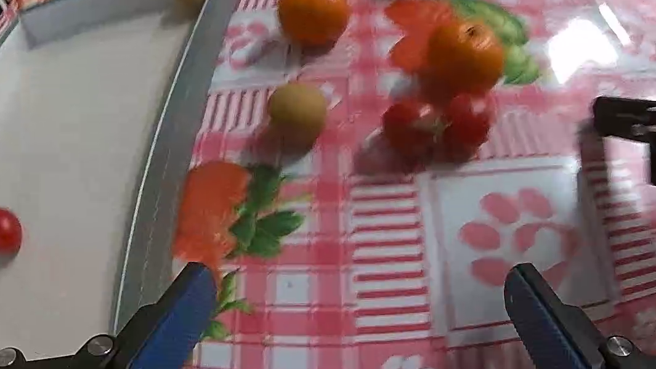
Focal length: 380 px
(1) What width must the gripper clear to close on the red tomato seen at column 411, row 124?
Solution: Something like 2 cm.
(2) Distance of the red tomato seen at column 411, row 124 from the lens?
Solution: Somewhere near 14 cm.
